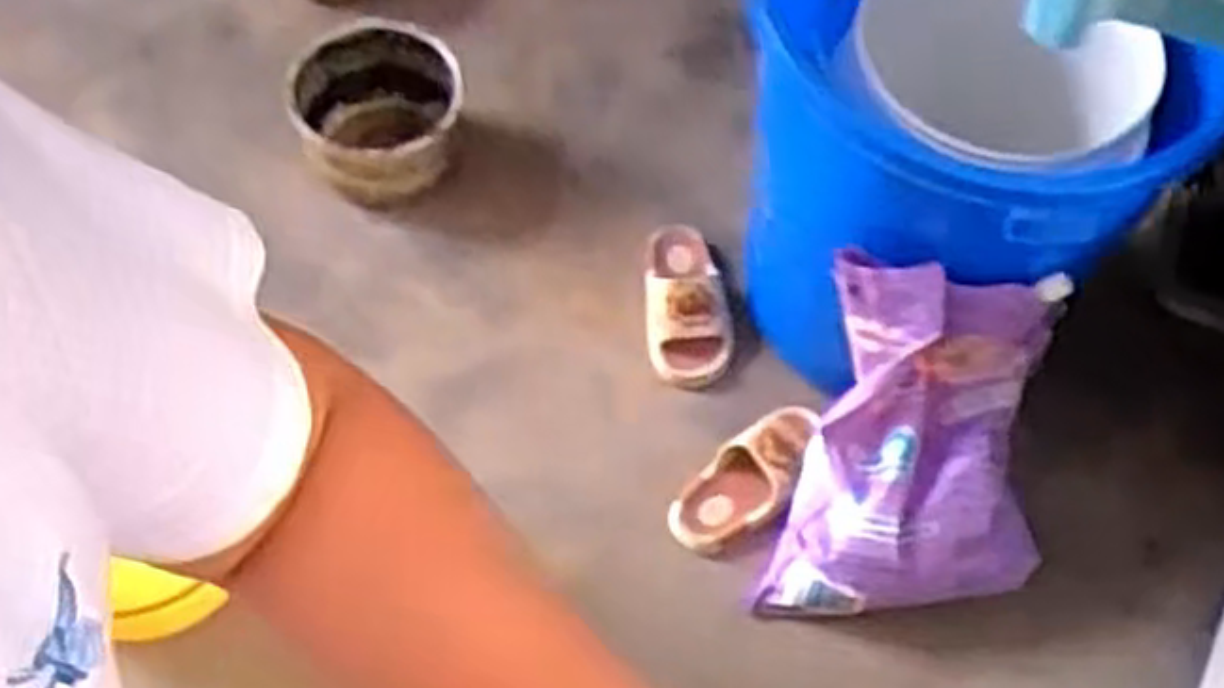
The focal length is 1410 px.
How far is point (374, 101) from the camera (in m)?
1.70
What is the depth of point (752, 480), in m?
1.59
